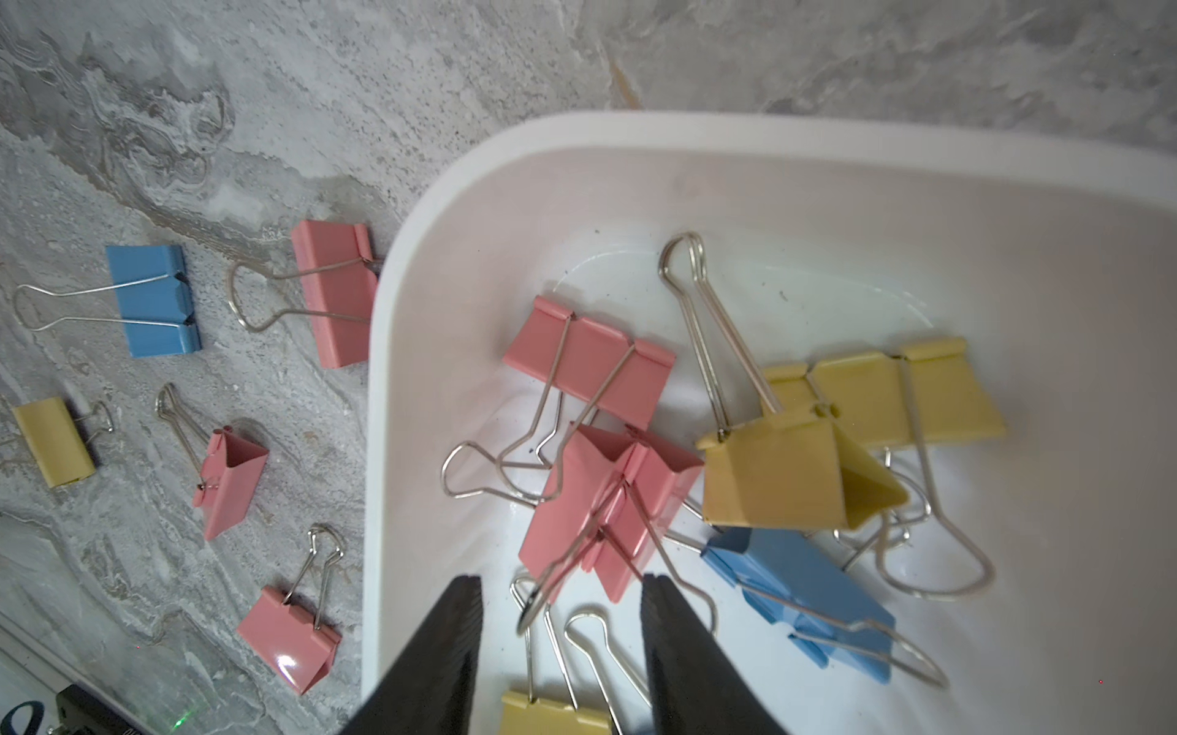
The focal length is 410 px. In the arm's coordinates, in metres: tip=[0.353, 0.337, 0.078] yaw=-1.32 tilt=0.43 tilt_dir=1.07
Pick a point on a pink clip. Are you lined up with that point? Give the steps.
Pink clip: at (610, 503)
Where the gripper would land: (601, 521)
Offset right in the image ≈ 0.002 m
Offset up in the image ≈ 0.006 m
Image right, in the arm's axes = (cos(yaw), sin(yaw)) = (cos(-1.32), sin(-1.32)) = (0.248, -0.969)
Image up, in the arm's axes = (-sin(yaw), cos(yaw)) = (0.969, 0.248)
Move = offset right × image right + offset up × image up = 0.002 × (0.248, -0.969) + 0.006 × (0.969, 0.248) = (0.006, 0.000) m
Target = tip + move = (0.353, 0.337) + (0.006, 0.000) = (0.359, 0.337) m
Length of the move = √(0.006² + 0.000²) = 0.006 m
Lined up (within 0.02 m)? 0.006 < 0.02, so yes
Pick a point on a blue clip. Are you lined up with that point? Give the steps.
Blue clip: at (796, 587)
Where the gripper would land: (601, 521)
Offset right in the image ≈ 0.057 m
Offset up in the image ≈ -0.016 m
Image right, in the arm's axes = (cos(yaw), sin(yaw)) = (cos(-1.32), sin(-1.32)) = (0.248, -0.969)
Image up, in the arm's axes = (-sin(yaw), cos(yaw)) = (0.969, 0.248)
Move = offset right × image right + offset up × image up = 0.057 × (0.248, -0.969) + (-0.016) × (0.969, 0.248) = (-0.001, -0.059) m
Target = tip + move = (0.353, 0.337) + (-0.001, -0.059) = (0.352, 0.278) m
Length of the move = √((-0.001)² + (-0.059)²) = 0.059 m
Lined up (within 0.02 m)? 0.059 ≥ 0.02, so no
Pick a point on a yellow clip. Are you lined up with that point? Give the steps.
Yellow clip: at (784, 470)
Where the gripper would land: (601, 521)
Offset right in the image ≈ 0.047 m
Offset up in the image ≈ 0.024 m
Image right, in the arm's axes = (cos(yaw), sin(yaw)) = (cos(-1.32), sin(-1.32)) = (0.248, -0.969)
Image up, in the arm's axes = (-sin(yaw), cos(yaw)) = (0.969, 0.248)
Move = offset right × image right + offset up × image up = 0.047 × (0.248, -0.969) + 0.024 × (0.969, 0.248) = (0.035, -0.040) m
Target = tip + move = (0.353, 0.337) + (0.035, -0.040) = (0.388, 0.297) m
Length of the move = √(0.035² + (-0.040)²) = 0.053 m
Lined up (within 0.02 m)? 0.053 ≥ 0.02, so no
